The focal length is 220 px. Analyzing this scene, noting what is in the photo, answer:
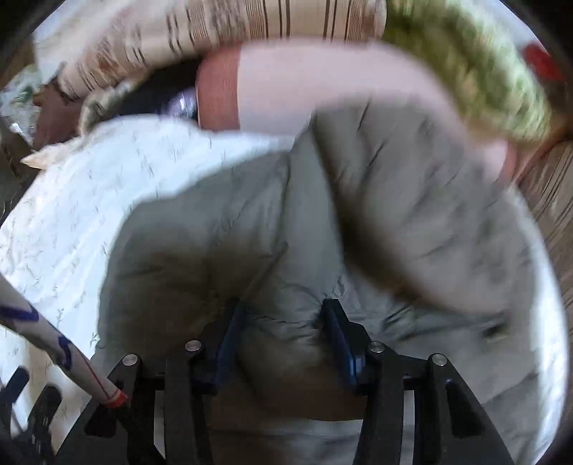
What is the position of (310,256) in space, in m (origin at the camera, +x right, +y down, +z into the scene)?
(0.015, 0.005, 0.119)

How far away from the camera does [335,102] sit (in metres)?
0.300

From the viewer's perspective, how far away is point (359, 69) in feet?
0.877

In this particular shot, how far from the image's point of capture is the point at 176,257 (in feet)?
0.429

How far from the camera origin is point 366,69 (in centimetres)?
26.6

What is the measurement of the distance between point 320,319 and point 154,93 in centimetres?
55.1

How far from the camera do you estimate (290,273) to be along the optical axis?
0.116 m

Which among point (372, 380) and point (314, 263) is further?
point (314, 263)

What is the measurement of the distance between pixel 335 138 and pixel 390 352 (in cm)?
13.5

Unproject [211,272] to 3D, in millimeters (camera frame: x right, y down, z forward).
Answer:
(-45, 16, 131)

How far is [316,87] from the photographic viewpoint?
0.289 meters

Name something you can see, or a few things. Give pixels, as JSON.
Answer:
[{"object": "jacket", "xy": [358, 222]}]

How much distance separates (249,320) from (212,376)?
0.052 meters

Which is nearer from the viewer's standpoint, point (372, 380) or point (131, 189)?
point (372, 380)

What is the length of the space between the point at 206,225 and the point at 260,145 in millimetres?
232

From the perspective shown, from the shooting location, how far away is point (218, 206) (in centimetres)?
15.1

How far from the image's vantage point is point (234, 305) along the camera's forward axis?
9.8 cm

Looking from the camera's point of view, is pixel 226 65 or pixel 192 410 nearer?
pixel 192 410
